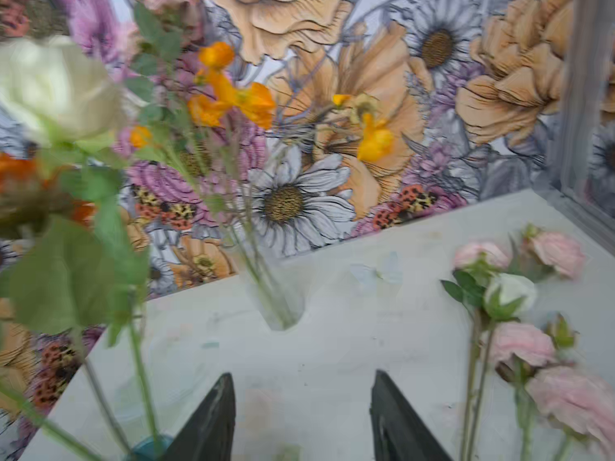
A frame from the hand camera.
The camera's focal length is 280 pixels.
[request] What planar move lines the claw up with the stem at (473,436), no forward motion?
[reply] Right by 192 mm; down by 251 mm
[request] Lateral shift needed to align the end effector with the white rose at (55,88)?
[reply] Left by 158 mm
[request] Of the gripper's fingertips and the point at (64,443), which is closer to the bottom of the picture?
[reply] The point at (64,443)
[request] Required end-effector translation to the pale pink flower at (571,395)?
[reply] Right by 258 mm; down by 166 mm; forward by 109 mm
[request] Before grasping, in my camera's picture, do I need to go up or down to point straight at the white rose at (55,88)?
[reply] Up
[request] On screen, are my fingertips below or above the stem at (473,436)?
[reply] Above
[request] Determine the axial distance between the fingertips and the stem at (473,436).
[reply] 119 mm
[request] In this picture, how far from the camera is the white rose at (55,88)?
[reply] 173 mm
